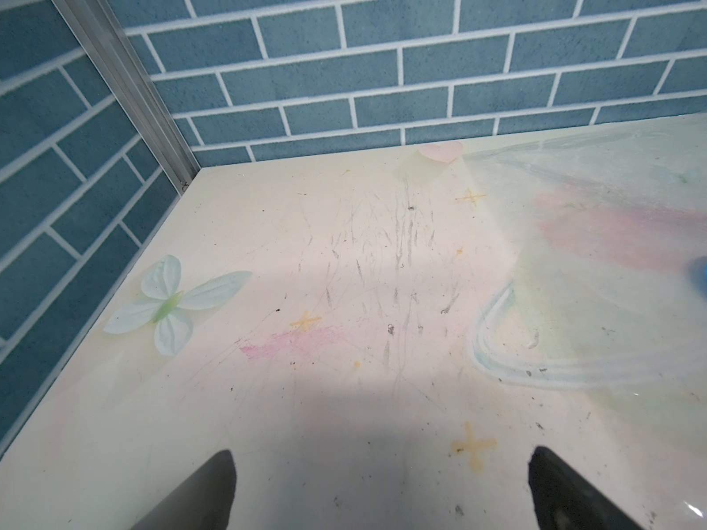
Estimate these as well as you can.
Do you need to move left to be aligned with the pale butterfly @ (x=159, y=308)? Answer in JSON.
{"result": true}
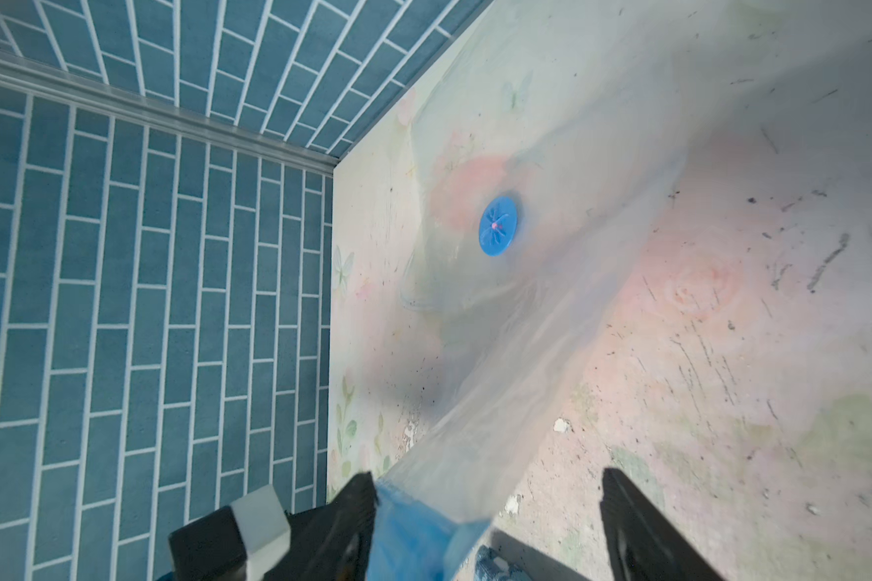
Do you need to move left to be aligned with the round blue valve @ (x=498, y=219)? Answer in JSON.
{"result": false}
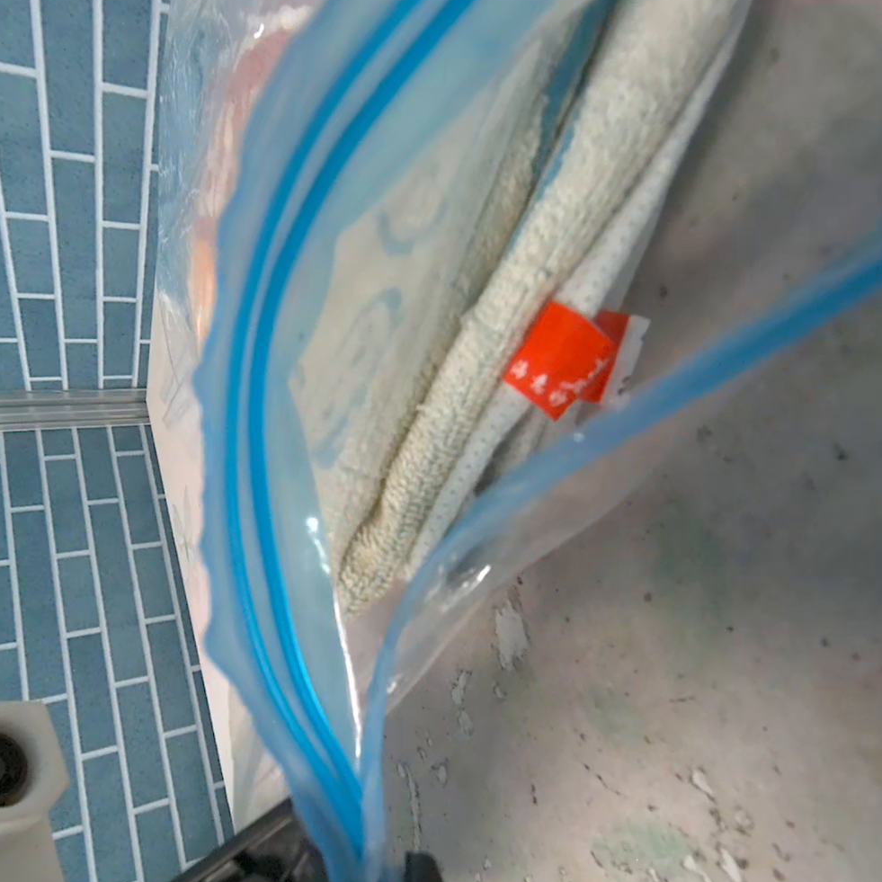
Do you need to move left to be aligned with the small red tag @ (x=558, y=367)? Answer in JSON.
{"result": false}
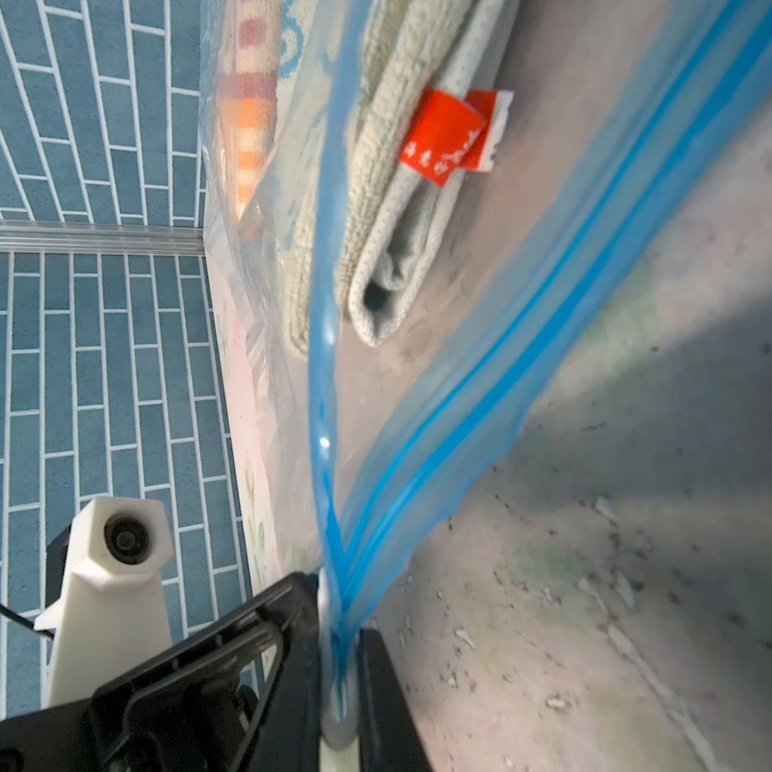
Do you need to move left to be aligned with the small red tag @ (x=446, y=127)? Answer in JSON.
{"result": false}
